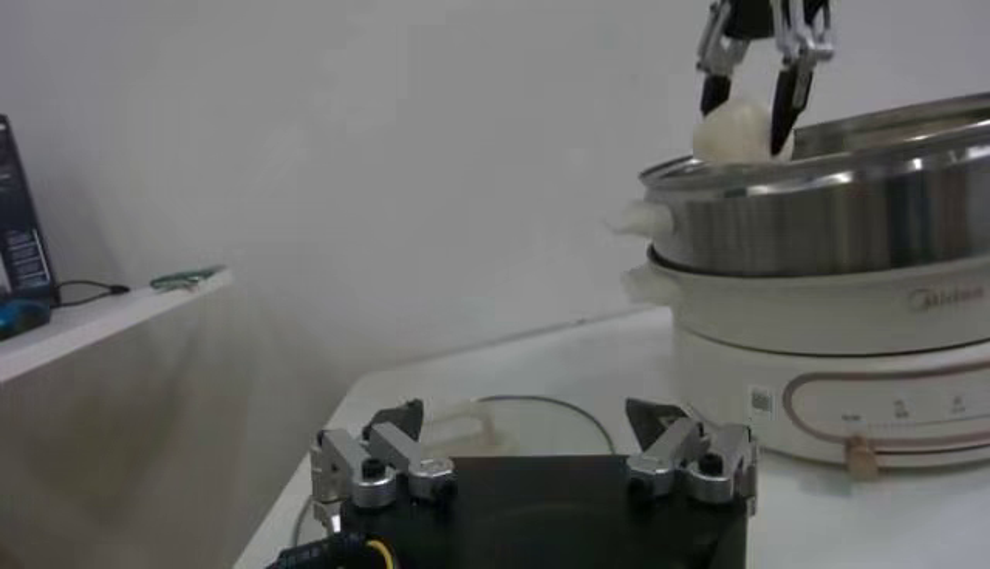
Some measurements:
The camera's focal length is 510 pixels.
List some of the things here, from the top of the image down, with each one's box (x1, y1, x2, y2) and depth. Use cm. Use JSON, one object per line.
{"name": "white electric cooker", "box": [620, 94, 990, 468], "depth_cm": 31.3}
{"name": "stainless steel steamer pot", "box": [640, 94, 990, 277], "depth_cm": 27.8}
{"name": "black box", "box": [0, 114, 57, 303], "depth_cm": 66.1}
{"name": "blue object", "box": [0, 298, 51, 340], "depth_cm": 47.4}

